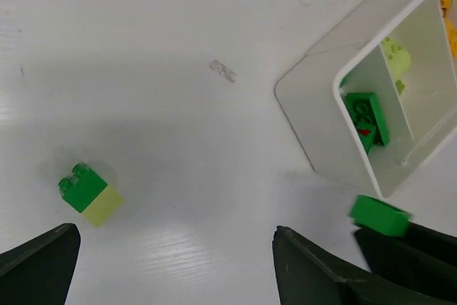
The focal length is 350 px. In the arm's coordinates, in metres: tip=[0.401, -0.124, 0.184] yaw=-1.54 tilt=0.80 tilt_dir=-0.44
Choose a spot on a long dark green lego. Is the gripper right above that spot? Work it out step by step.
Long dark green lego: at (81, 187)
Spot straight below the gripper: (102, 185)
Gap right in the picture ≈ -0.016 m
Gap up in the picture ≈ -0.001 m
Picture right, in the arm's axes = (cos(yaw), sin(yaw)) = (cos(-1.54), sin(-1.54)) = (0.031, -1.000)
Picture up, in the arm's axes = (-sin(yaw), cos(yaw)) = (1.000, 0.031)
Move = gap right × picture right + gap up × picture up = -0.016 × (0.031, -1.000) + (-0.001) × (1.000, 0.031) = (-0.001, 0.016) m
New position = tip + move = (0.401, -0.124) + (-0.001, 0.016) = (0.400, -0.108) m
Length of the move = √((-0.001)² + 0.016²) = 0.016 m
Lined up (within 0.02 m)? 0.016 < 0.02, so yes
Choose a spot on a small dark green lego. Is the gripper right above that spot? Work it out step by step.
Small dark green lego: at (372, 213)
Spot straight below the gripper: (102, 185)
Gap right in the picture ≈ 0.190 m
Gap up in the picture ≈ -0.020 m
Picture right, in the arm's axes = (cos(yaw), sin(yaw)) = (cos(-1.54), sin(-1.54)) = (0.031, -1.000)
Picture up, in the arm's axes = (-sin(yaw), cos(yaw)) = (1.000, 0.031)
Move = gap right × picture right + gap up × picture up = 0.190 × (0.031, -1.000) + (-0.020) × (1.000, 0.031) = (-0.014, -0.191) m
New position = tip + move = (0.401, -0.124) + (-0.014, -0.191) = (0.387, -0.315) m
Length of the move = √((-0.014)² + (-0.191)²) = 0.192 m
Lined up (within 0.02 m)? 0.192 ≥ 0.02, so no
